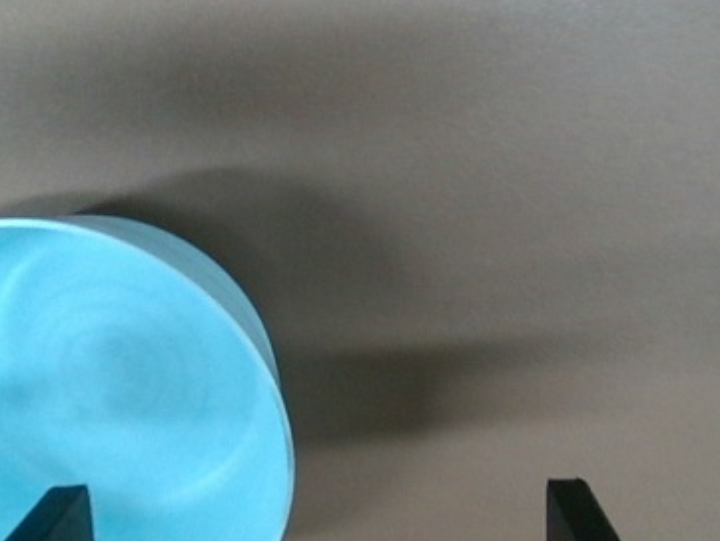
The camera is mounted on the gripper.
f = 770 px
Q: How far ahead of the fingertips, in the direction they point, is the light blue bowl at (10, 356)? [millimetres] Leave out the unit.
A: 63
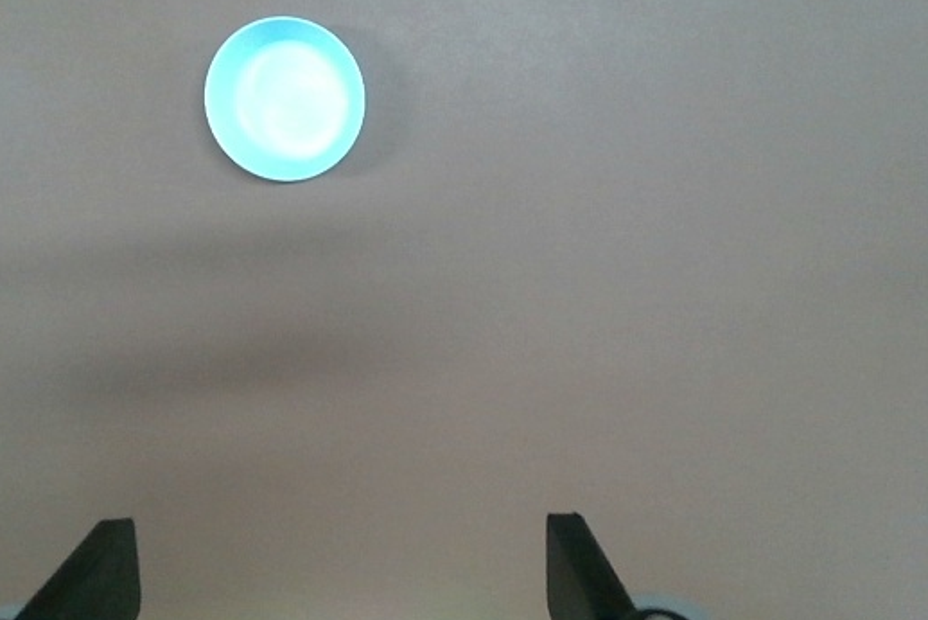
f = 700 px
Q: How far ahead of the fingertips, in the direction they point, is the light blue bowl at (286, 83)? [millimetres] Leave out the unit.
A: 405
